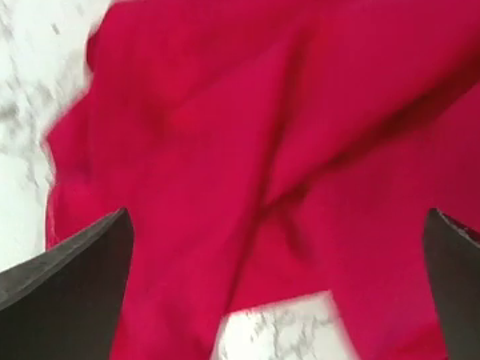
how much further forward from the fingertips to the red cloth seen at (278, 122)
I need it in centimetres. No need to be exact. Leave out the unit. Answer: 13
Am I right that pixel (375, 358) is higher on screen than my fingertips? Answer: no
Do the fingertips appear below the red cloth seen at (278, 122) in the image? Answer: yes
